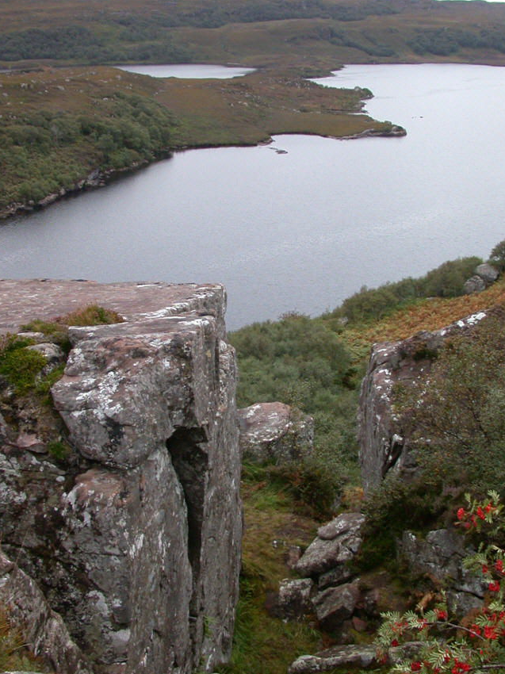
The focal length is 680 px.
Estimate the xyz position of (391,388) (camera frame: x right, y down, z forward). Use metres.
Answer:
(3.75, 1.38, 18.23)

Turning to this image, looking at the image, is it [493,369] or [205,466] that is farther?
[493,369]

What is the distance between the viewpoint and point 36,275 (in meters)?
42.2

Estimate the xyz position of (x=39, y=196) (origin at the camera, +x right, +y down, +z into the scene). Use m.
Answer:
(-20.40, -13.48, 65.35)

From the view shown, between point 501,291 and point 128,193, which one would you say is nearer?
point 501,291

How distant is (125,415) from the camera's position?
8059mm

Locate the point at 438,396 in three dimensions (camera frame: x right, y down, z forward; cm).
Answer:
(377, 121, 1363)

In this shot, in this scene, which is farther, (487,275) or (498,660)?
(487,275)

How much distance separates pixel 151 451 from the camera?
846cm

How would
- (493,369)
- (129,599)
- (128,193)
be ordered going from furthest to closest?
1. (128,193)
2. (493,369)
3. (129,599)

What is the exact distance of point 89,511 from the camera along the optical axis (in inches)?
307

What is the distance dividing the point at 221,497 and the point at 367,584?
374 centimetres

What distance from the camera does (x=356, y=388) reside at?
121 feet

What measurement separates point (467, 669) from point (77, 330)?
20.8ft

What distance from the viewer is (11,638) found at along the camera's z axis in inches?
244

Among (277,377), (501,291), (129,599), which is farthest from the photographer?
(501,291)

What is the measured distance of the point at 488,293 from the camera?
46938 mm

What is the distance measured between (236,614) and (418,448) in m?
4.91

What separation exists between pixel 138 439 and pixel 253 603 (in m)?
7.13

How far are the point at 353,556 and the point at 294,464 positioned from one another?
655 centimetres

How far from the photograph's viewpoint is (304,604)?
1344 centimetres

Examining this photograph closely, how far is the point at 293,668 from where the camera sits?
1118 cm

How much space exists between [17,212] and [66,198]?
8.97 metres
